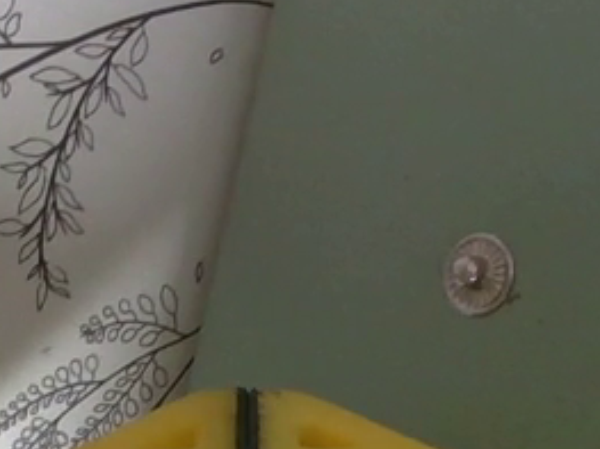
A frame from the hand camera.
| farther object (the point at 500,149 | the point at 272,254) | the point at 272,254 |
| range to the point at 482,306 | 101 mm |
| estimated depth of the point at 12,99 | 118 mm |
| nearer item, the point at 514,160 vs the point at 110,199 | the point at 514,160 |
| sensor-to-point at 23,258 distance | 121 mm |
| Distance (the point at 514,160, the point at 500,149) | 2 mm |
